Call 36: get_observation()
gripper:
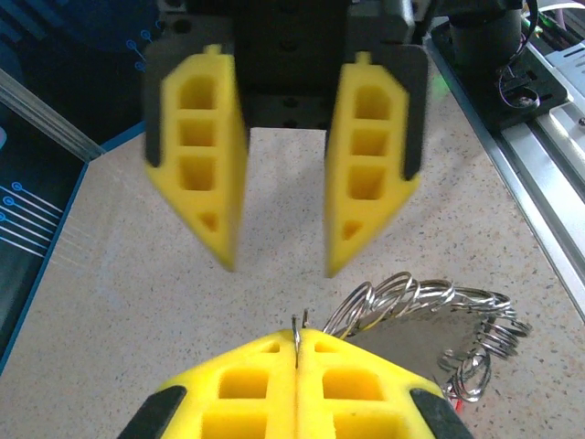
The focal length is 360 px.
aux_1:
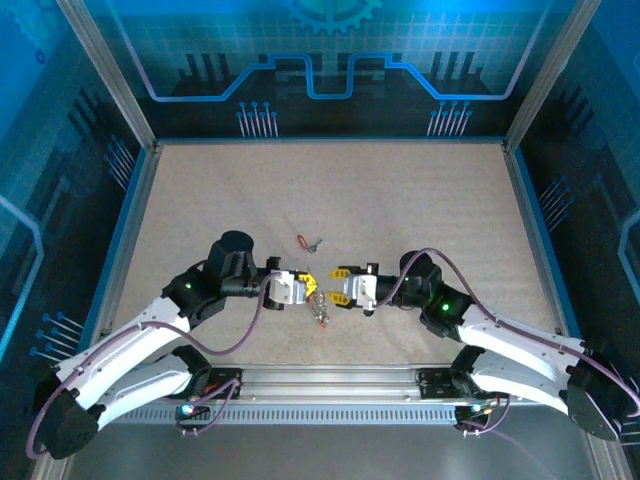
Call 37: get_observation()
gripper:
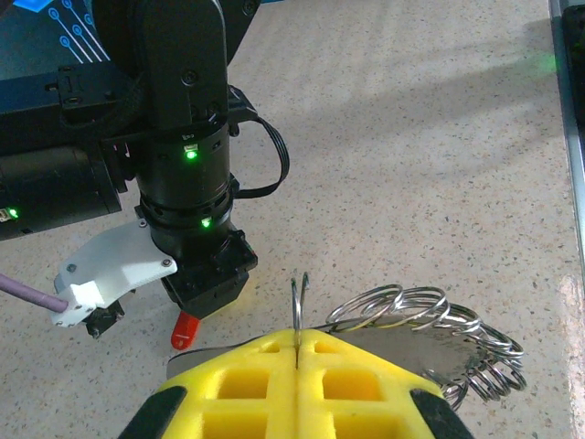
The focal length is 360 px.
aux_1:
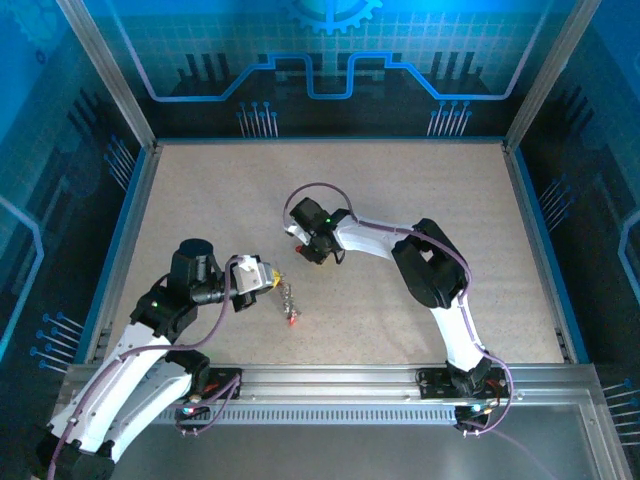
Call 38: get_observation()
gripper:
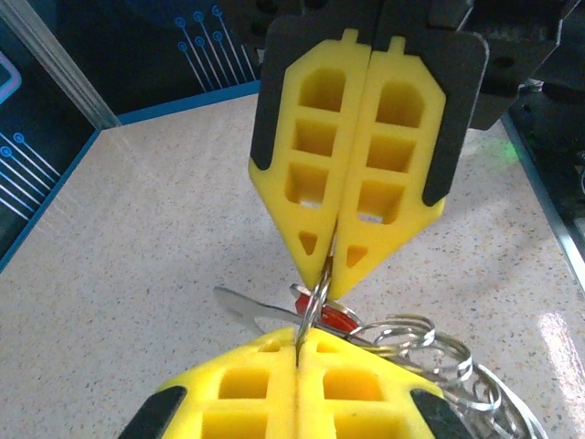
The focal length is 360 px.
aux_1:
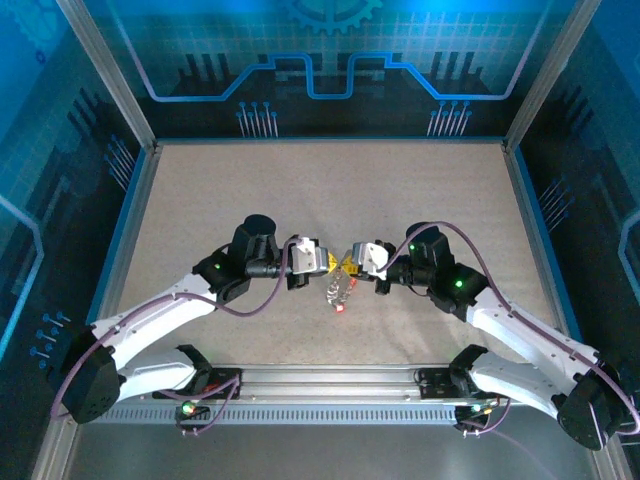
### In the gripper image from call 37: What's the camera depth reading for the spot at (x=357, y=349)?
Looks like 7.9 cm.

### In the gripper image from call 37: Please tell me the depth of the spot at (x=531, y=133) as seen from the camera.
It's roughly 35.0 cm from the lens.

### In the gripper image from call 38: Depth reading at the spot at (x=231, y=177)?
I'd say 50.3 cm.

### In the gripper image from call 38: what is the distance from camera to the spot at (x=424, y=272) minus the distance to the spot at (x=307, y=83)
The spot at (x=424, y=272) is farther by 23.6 cm.

